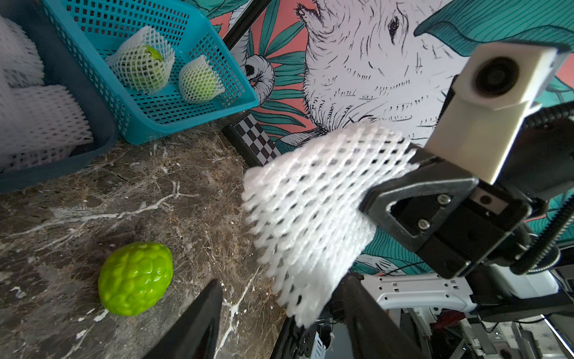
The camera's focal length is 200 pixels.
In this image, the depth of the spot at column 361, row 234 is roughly 11.8 cm.
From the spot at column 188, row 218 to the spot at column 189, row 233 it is 2.6 cm.
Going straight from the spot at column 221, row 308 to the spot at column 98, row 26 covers 49.9 cm.
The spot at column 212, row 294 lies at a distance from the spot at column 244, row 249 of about 37.3 cm.
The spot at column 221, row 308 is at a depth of 8.1 cm.
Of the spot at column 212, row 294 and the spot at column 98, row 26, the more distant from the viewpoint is the spot at column 98, row 26.
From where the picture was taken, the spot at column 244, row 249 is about 43.4 cm away.
